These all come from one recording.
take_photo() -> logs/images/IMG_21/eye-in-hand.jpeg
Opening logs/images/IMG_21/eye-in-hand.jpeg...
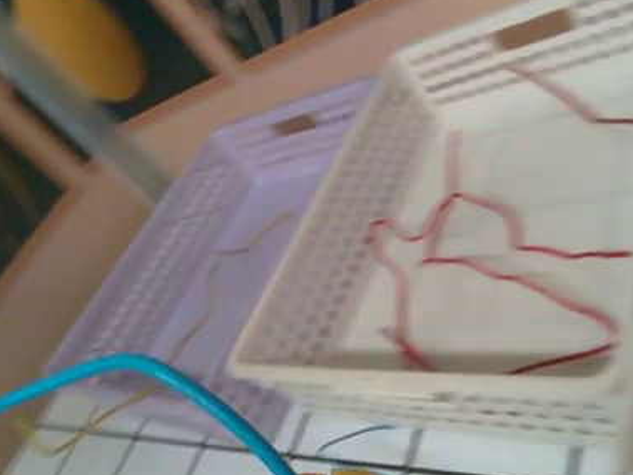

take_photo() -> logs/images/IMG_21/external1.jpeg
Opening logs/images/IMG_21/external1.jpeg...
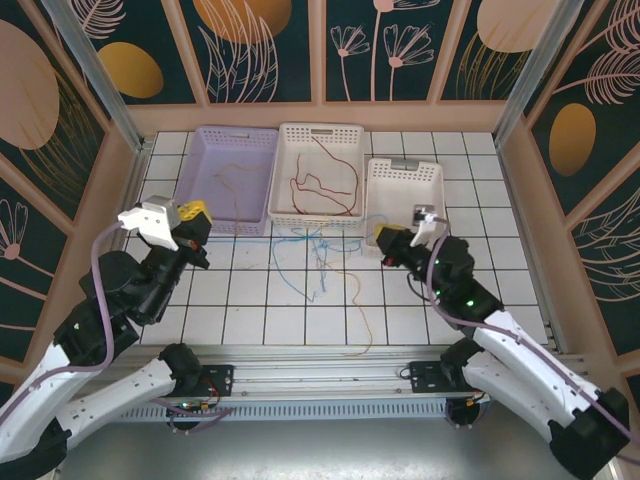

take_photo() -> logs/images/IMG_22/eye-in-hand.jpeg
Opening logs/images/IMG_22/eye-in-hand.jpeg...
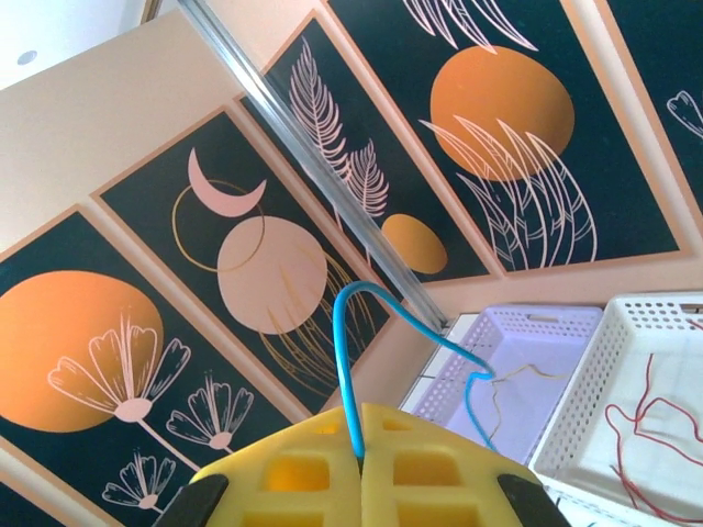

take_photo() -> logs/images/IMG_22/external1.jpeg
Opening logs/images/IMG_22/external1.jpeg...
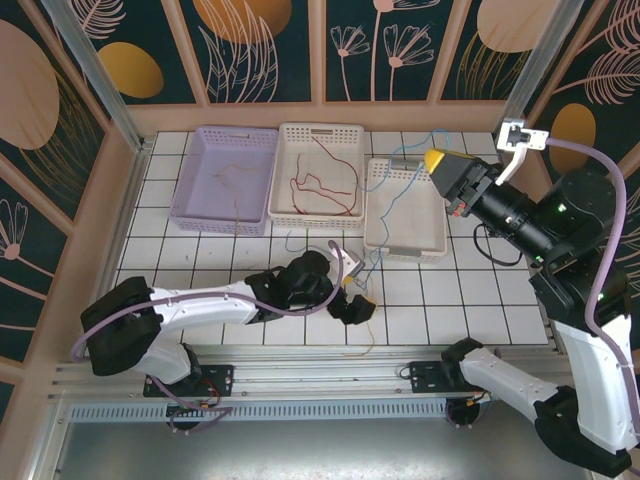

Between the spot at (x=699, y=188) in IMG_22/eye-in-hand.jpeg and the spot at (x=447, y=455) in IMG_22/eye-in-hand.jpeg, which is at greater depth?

spot at (x=699, y=188) in IMG_22/eye-in-hand.jpeg

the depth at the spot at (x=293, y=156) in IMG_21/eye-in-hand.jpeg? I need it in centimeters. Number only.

72

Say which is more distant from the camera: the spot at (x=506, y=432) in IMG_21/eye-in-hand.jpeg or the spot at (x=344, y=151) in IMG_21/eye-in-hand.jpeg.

spot at (x=344, y=151) in IMG_21/eye-in-hand.jpeg

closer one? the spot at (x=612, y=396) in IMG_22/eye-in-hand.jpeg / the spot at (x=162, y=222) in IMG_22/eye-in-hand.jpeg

spot at (x=612, y=396) in IMG_22/eye-in-hand.jpeg

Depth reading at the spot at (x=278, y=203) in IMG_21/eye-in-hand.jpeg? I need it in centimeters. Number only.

72

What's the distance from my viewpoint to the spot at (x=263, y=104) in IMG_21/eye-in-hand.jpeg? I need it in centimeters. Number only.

79

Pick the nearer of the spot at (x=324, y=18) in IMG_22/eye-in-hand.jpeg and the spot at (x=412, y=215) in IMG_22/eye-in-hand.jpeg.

spot at (x=324, y=18) in IMG_22/eye-in-hand.jpeg

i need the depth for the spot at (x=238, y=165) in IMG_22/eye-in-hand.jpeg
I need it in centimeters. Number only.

90

